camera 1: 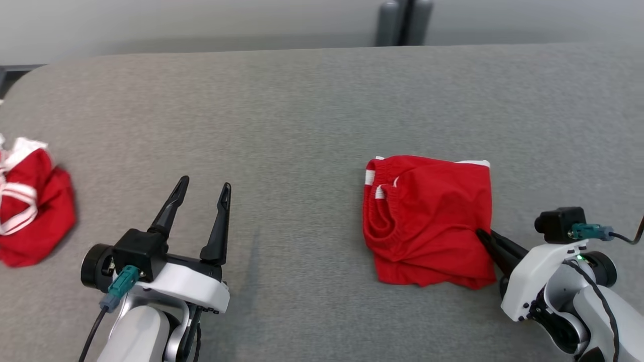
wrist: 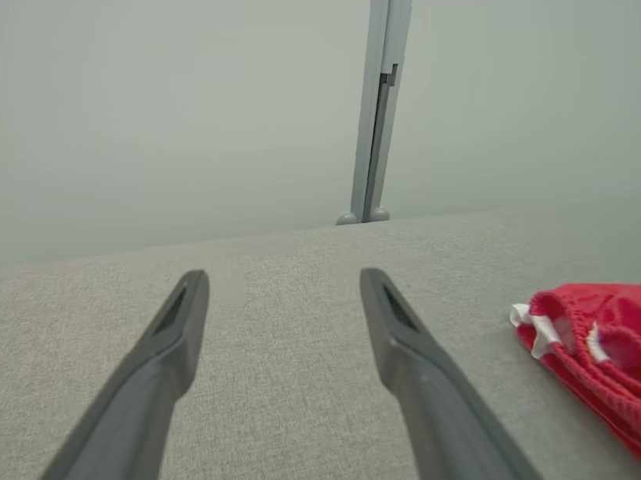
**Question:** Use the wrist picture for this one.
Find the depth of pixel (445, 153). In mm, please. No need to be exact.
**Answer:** 763mm

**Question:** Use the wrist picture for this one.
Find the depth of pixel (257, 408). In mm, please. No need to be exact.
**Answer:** 212mm

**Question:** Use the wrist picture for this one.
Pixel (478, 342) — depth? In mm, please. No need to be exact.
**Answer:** 267mm

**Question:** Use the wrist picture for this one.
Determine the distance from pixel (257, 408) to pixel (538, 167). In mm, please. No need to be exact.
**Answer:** 843mm

